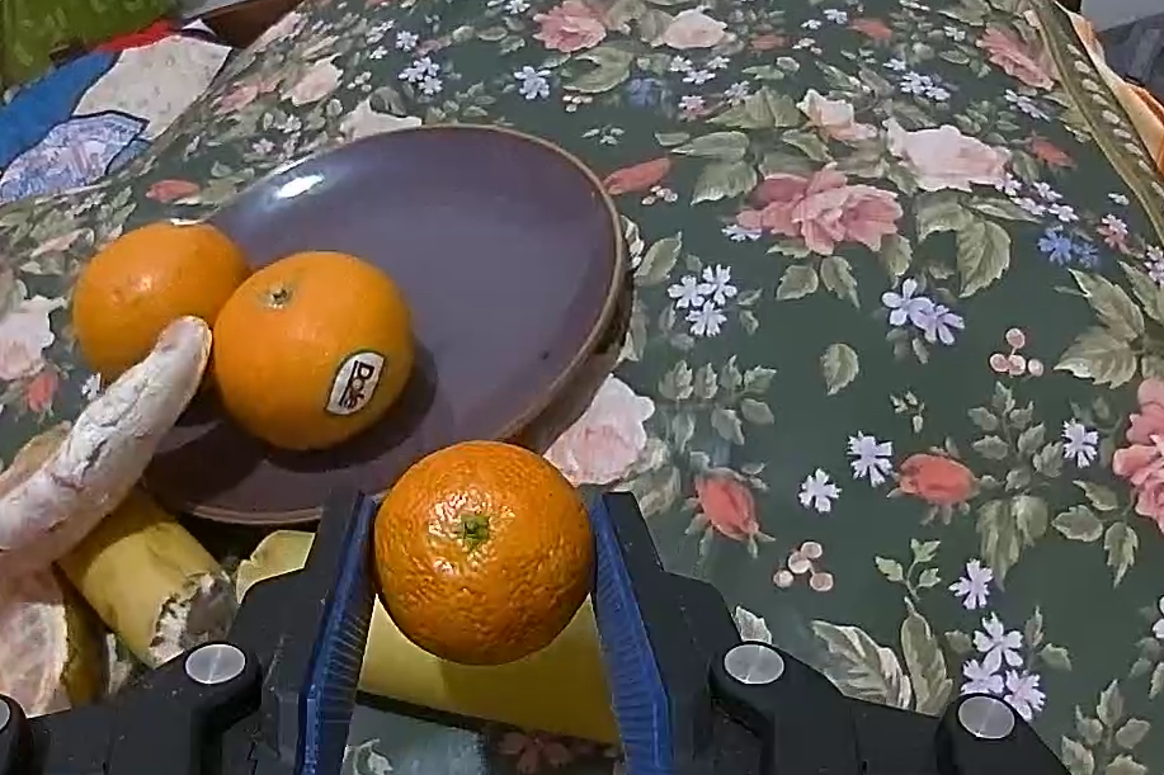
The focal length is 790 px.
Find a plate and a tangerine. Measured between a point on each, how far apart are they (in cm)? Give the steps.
Plate: pixel (499, 236), depth ≈ 28.8 cm
Tangerine: pixel (486, 553), depth ≈ 10.2 cm
Gap in the image plane ≈ 6.4 cm
Depth gap = 28.8 − 10.2 = 18.6 cm
Total distance = √(gap in the image plane² + depth gap²) = √(6.4² + 18.6²) = 19.7 cm
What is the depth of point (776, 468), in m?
0.200
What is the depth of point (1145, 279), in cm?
20.9
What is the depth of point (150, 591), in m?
0.181
